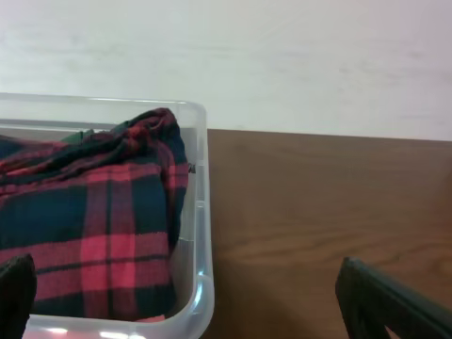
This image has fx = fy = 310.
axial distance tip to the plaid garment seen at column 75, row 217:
7 centimetres
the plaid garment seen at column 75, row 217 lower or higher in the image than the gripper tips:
higher
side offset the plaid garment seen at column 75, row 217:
6 centimetres left
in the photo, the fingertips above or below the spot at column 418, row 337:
above
